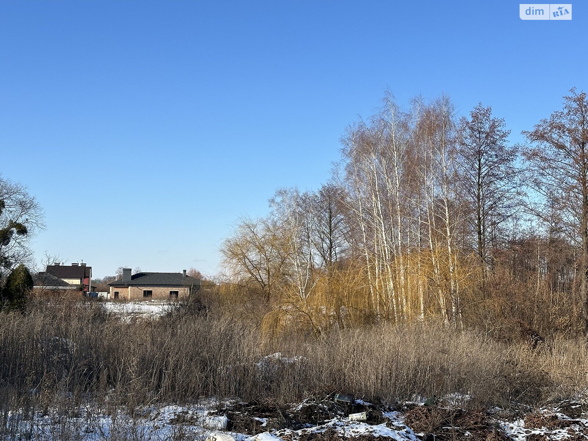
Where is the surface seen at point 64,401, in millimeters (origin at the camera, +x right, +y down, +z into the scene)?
(-2960, 2333, 6797)

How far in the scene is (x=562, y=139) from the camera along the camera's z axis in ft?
64.7

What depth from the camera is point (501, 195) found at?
2381 cm

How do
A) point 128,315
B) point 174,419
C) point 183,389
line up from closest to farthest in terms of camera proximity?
point 174,419
point 183,389
point 128,315

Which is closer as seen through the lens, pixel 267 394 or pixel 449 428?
pixel 449 428

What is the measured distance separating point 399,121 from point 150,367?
14.4 metres

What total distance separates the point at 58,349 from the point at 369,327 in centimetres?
939

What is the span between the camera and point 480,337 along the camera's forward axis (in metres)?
13.7

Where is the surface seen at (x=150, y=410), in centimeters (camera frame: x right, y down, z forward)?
(-199, 263, 727)

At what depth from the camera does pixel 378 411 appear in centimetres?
789

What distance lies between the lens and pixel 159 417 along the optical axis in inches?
283

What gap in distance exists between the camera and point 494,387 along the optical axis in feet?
30.8

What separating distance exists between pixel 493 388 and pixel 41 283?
2605 centimetres

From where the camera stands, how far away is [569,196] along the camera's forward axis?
19219 mm

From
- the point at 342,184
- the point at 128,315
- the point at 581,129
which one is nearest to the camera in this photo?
the point at 128,315

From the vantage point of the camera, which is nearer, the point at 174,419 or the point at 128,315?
the point at 174,419

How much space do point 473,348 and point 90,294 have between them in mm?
17029

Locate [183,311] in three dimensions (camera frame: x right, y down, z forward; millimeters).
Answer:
(-3547, 2911, 16844)

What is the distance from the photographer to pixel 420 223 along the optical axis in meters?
20.7

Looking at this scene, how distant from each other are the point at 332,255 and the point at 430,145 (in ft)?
61.2

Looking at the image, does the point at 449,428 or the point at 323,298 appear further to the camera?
the point at 323,298

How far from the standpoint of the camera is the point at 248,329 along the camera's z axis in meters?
12.6

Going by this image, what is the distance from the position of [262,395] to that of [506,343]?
8437mm
